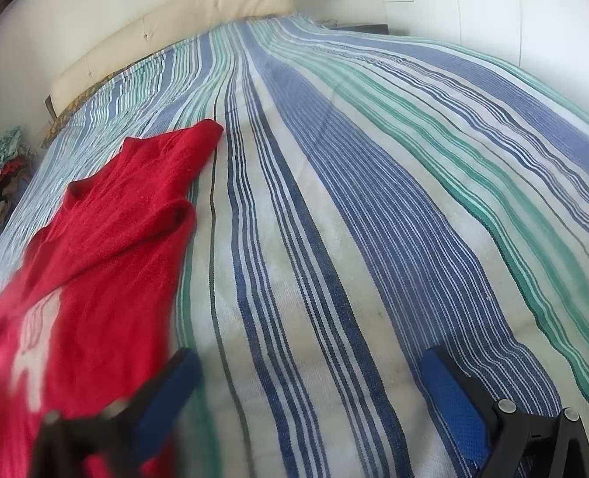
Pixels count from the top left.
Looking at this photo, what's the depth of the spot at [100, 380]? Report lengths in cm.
I'd estimate 10.3cm.

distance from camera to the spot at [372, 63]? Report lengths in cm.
It's about 31.8cm away.

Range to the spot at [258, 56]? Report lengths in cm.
Depth: 66.3cm.

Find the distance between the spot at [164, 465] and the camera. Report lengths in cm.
About 7.3cm.

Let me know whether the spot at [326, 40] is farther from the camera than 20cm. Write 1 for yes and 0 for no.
1

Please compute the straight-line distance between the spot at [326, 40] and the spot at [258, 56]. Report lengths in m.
Estimated: 0.211m.

